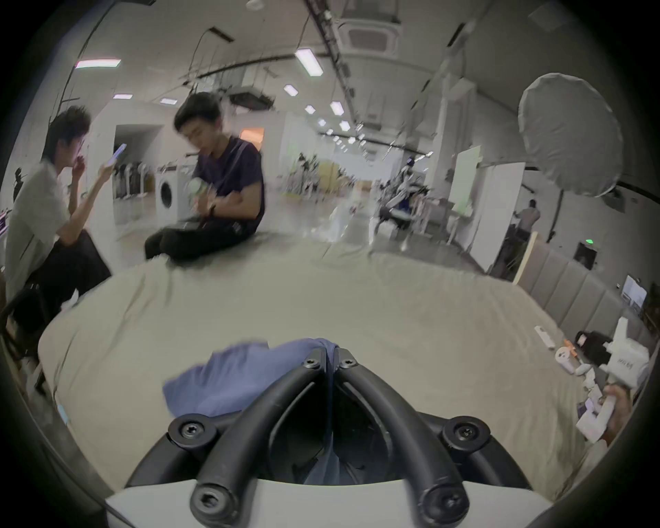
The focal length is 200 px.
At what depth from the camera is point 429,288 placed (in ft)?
2.371

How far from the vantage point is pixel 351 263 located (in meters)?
0.816

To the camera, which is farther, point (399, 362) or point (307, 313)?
point (307, 313)

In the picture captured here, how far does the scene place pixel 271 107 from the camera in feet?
17.663

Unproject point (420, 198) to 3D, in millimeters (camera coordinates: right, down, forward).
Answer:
(1969, -1457, 3822)

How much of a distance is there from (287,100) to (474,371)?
8.552 m

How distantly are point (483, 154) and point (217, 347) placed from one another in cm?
720.3

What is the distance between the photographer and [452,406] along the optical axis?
27.9cm

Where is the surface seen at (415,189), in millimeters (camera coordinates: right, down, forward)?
(1748, -1548, 3587)

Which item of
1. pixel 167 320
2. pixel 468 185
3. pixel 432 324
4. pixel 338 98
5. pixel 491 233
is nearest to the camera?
pixel 167 320

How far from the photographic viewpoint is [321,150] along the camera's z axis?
6.357 m

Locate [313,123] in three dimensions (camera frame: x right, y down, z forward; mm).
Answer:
(-602, -5191, 5966)

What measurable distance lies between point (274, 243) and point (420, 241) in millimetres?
3168

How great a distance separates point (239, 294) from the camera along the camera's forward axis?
1.698 feet

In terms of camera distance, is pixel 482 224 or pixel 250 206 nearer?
pixel 250 206

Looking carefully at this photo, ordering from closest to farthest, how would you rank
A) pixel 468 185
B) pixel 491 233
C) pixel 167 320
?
1. pixel 167 320
2. pixel 491 233
3. pixel 468 185

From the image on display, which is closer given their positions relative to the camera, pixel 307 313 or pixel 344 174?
pixel 307 313

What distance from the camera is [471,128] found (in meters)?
3.908

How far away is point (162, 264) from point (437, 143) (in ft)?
21.747

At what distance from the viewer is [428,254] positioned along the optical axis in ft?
9.085

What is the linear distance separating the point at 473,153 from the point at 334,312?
434.9 centimetres

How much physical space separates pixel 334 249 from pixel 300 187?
5.341 metres

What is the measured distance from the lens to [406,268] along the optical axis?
868 mm
